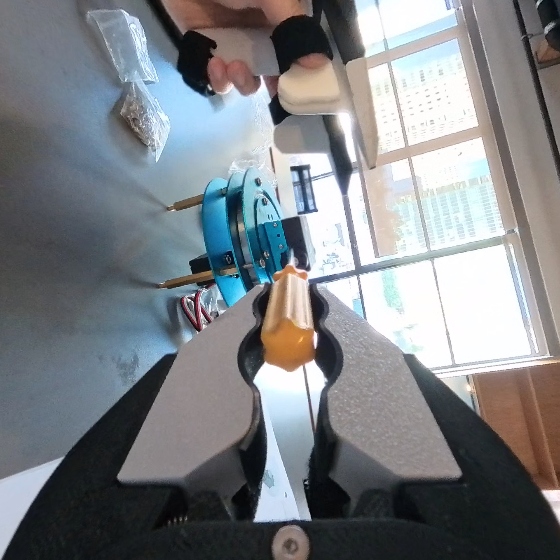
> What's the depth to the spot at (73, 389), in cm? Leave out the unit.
15.4
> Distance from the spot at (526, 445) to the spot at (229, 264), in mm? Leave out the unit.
3548
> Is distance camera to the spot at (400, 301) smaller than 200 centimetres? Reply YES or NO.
NO
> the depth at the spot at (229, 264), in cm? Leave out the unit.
22.9
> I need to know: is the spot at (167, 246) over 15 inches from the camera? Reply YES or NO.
NO
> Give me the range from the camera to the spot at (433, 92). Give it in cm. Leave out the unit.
384.7
